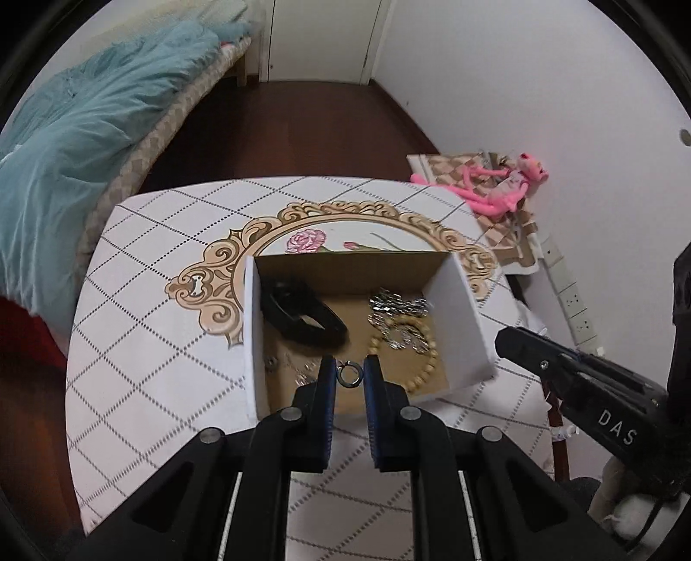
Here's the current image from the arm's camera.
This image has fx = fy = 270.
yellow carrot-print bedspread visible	NO
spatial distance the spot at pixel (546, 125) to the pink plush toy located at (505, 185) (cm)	28.3
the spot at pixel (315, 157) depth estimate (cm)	109.4
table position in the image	(152, 366)
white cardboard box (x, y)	(464, 319)
